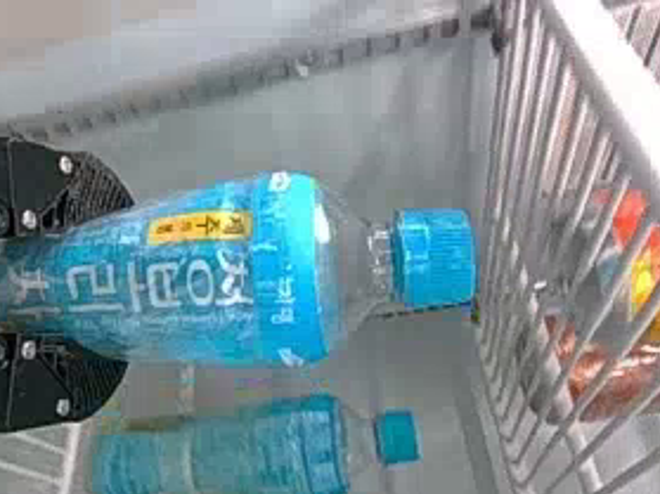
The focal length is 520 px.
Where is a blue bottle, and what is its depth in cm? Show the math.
Location: (280, 455)
Opposite edges: (94, 463), (417, 442)
Span in pixels = √((417 − 94)² + (463 − 442)²) = 324 px
Actual span ≈ 19.7 cm
Distance = focal length × actual span / span in pixels = 520 × 19.7 / 324 = 31.6 cm
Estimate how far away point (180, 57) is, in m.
0.26
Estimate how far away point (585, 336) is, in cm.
19.7
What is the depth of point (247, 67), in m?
0.26
